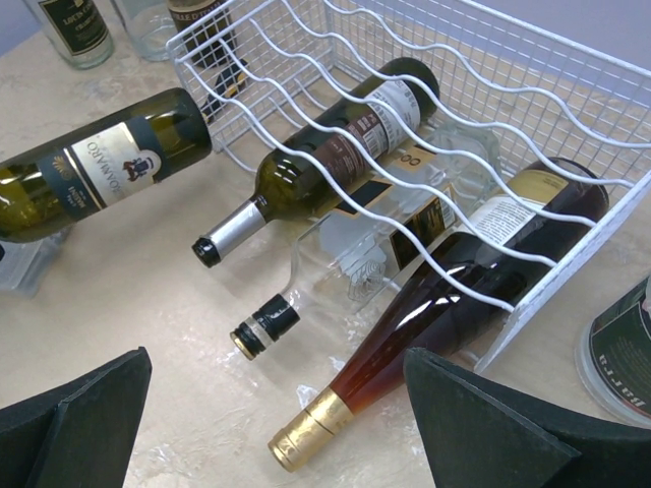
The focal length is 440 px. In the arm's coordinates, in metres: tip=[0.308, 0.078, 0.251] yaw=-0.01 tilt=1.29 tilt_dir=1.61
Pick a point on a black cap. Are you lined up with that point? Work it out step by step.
Black cap: pixel (204, 249)
Where the gripper would land, going straight down: (324, 446)
Offset right in the picture ≈ -0.095 m
Offset up in the picture ≈ 0.163 m
Picture right, in the arm's axes = (cos(yaw), sin(yaw)) = (cos(-0.01), sin(-0.01)) = (1.000, -0.010)
Picture up, in the arm's axes = (-sin(yaw), cos(yaw)) = (0.010, 1.000)
Move = offset right × picture right + offset up × picture up = -0.095 × (1.000, -0.010) + 0.163 × (0.010, 1.000) = (-0.093, 0.164) m
Goal = tip + move = (0.308, 0.078) + (-0.093, 0.164) = (0.215, 0.242) m
Length of the move = √((-0.093)² + 0.164²) = 0.189 m
Lined up (within 0.02 m)? 0.189 ≥ 0.02, so no
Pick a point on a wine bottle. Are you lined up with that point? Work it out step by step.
Wine bottle: pixel (295, 195)
Where the gripper would land, going straight down: (324, 446)
Offset right in the picture ≈ -0.012 m
Offset up in the picture ≈ 0.210 m
Picture right, in the arm's axes = (cos(yaw), sin(yaw)) = (cos(-0.01), sin(-0.01)) = (1.000, -0.010)
Picture up, in the arm's axes = (-sin(yaw), cos(yaw)) = (0.010, 1.000)
Move = offset right × picture right + offset up × picture up = -0.012 × (1.000, -0.010) + 0.210 × (0.010, 1.000) = (-0.010, 0.210) m
Goal = tip + move = (0.308, 0.078) + (-0.010, 0.210) = (0.298, 0.288) m
Length of the move = √((-0.010)² + 0.210²) = 0.210 m
Lined up (within 0.02 m)? 0.210 ≥ 0.02, so no
